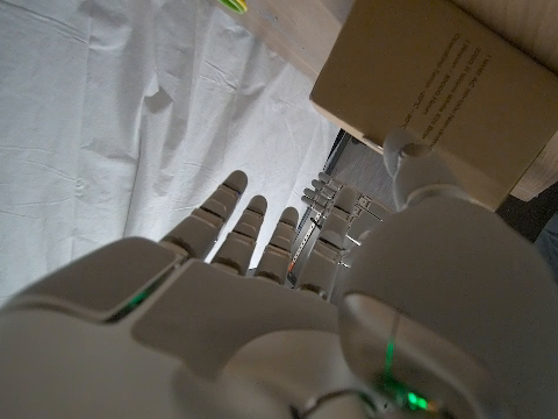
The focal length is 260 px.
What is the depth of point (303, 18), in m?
0.339
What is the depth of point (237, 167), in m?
0.922
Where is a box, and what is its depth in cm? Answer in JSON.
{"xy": [423, 75], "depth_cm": 16.7}
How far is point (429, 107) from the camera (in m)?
0.171
